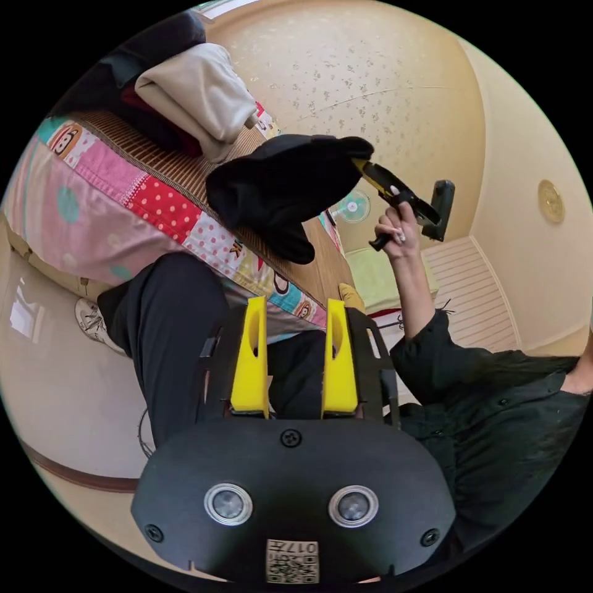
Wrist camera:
* **est. distance the surface at x=227, y=252 to the surface at x=277, y=353:** 440 millimetres
* **larger camera distance the surface at x=301, y=270 or the surface at x=227, y=252:** the surface at x=301, y=270
* **lens-to-surface at x=159, y=309 distance:** 198 millimetres
* **depth order the surface at x=254, y=288 vs the surface at x=375, y=310 - farther:** the surface at x=375, y=310
* **estimated depth of the surface at x=277, y=353:** 642 millimetres
